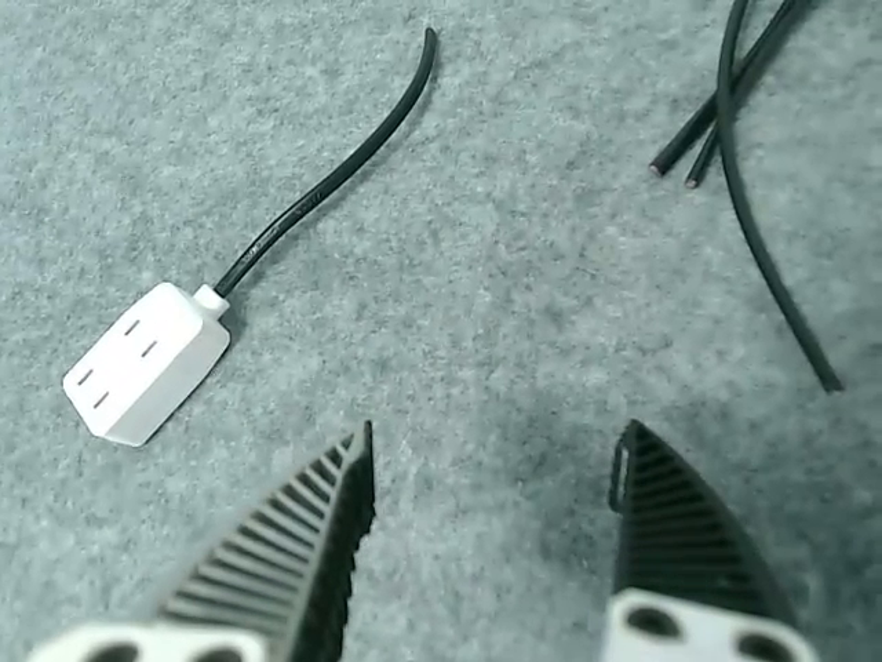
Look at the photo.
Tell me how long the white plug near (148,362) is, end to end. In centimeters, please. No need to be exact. 6 centimeters
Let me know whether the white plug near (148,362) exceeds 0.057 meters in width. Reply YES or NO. NO
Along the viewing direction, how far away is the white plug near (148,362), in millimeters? 195 millimeters
